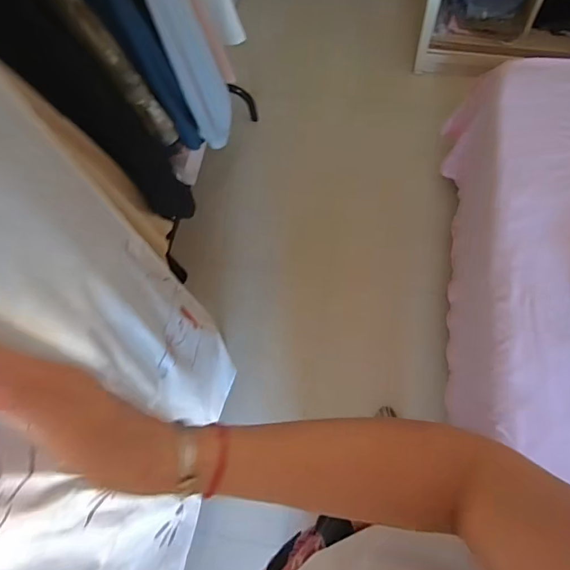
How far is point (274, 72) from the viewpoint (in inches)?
76.17

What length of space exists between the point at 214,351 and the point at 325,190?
110.4cm

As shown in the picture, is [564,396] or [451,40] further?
[451,40]

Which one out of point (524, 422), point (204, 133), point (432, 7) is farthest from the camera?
point (432, 7)

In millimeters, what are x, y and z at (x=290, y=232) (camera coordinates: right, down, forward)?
(31, -232, 1923)

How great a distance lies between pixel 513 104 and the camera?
43.58 inches

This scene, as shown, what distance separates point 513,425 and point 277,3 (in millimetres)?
1851

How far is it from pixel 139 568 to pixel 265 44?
1.889 m

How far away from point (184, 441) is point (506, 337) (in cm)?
87.6

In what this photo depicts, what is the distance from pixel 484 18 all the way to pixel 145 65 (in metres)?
1.387

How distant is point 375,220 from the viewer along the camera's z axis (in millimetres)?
1952

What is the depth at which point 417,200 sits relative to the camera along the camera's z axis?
1828 mm

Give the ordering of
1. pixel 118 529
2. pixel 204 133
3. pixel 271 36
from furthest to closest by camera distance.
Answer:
pixel 271 36, pixel 204 133, pixel 118 529

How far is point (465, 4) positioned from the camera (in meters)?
1.602

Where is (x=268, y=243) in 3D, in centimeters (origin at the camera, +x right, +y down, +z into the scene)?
(-6.2, -17.9, 186.4)

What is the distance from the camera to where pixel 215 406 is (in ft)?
4.161

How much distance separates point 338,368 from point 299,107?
1.180m

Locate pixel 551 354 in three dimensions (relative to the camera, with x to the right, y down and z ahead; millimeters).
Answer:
(557, 144, 894)

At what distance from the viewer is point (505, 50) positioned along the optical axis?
1.653 m

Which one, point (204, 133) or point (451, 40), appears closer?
point (204, 133)

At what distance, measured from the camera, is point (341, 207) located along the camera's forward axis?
2002mm

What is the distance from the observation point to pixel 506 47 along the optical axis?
1.639 m

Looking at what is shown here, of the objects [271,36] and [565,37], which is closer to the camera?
[565,37]
